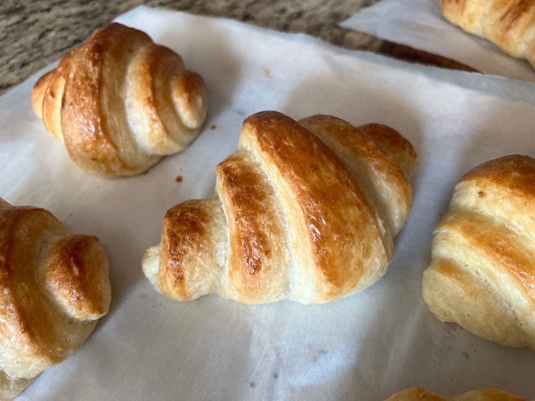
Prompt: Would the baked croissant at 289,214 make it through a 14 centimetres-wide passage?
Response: yes

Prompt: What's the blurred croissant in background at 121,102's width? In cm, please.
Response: ~7.6 centimetres

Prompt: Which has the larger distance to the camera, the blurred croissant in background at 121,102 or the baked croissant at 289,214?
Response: the blurred croissant in background

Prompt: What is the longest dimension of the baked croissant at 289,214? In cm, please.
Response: ~12.3 centimetres

